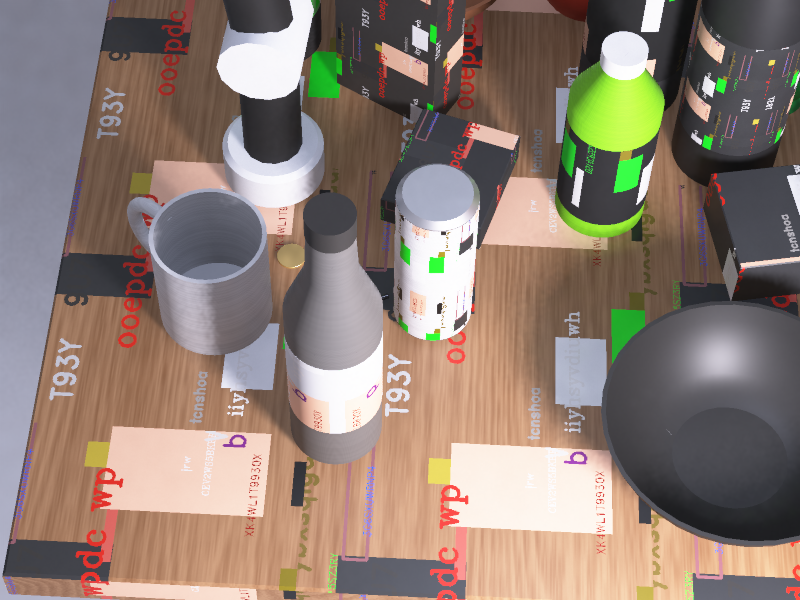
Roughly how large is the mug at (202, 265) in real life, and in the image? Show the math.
Actual size ≈ 11.1 cm
Edge pixels: (192, 191), (214, 354)
Size in the image = √((214 - 192)² + (354 - 191)²) = 164 px
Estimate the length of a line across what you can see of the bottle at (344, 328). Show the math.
Actual size ≈ 5.8 cm
Edge pixels: (284, 328), (382, 328)
Size in the image = 382 - 284 = 98 px
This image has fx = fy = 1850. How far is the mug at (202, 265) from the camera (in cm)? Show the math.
Distance = focal length × actual size / size in the image = 1850 × 11.1 / 164 = 125.2 cm
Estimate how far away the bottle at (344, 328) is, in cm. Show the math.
Distance = focal length × actual size / size in the image = 1850 × 5.8 / 98 = 109.5 cm
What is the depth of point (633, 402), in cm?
119.8
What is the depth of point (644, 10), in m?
1.266
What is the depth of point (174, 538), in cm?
116.6
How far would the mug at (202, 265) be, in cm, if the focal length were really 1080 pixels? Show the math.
Distance = focal length × actual size / size in the image = 1080 × 11.1 / 164 = 73.1 cm
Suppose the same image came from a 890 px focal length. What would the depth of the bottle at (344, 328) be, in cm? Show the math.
Distance = focal length × actual size / size in the image = 890 × 5.8 / 98 = 52.7 cm
